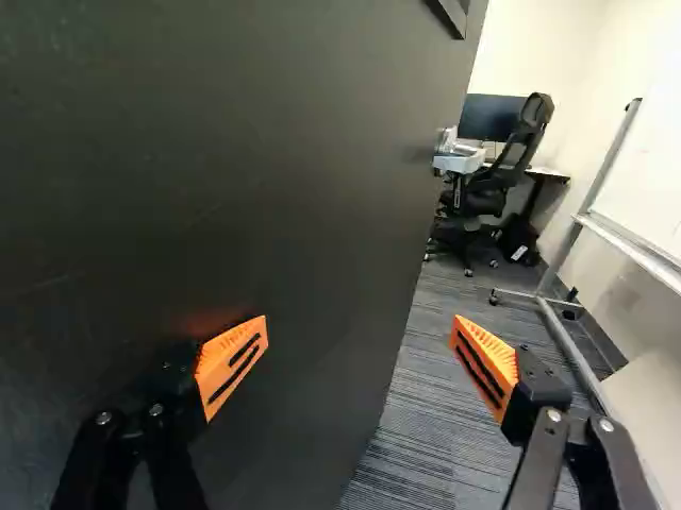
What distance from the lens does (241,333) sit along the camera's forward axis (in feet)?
0.531

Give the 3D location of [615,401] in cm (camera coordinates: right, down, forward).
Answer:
(118.6, 60.3, 108.5)

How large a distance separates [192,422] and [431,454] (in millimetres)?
1091

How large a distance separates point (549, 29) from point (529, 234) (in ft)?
5.603

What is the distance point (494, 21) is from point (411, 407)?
9.915 ft

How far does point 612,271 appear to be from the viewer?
1.455 meters

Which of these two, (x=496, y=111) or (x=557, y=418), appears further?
(x=496, y=111)

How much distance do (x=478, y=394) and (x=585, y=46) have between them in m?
2.924

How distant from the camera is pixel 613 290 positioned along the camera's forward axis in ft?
4.658

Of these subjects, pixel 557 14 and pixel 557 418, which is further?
pixel 557 14

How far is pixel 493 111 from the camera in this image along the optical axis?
215.6cm

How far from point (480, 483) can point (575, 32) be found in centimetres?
323.6

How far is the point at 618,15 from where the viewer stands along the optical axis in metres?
1.698

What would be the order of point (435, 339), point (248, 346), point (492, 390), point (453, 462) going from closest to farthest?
point (492, 390), point (248, 346), point (453, 462), point (435, 339)

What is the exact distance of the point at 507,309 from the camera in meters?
1.712

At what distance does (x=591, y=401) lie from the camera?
3.756ft

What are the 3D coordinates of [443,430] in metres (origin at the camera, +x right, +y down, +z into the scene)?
(0.372, 0.657, 1.000)

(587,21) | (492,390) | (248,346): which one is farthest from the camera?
(587,21)

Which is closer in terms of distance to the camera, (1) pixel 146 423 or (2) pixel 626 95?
(1) pixel 146 423

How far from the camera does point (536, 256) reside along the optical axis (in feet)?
7.419

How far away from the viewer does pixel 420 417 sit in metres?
1.041

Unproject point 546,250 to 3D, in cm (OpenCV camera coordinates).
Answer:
(171.7, -13.9, 219.0)

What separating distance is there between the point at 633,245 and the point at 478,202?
969mm
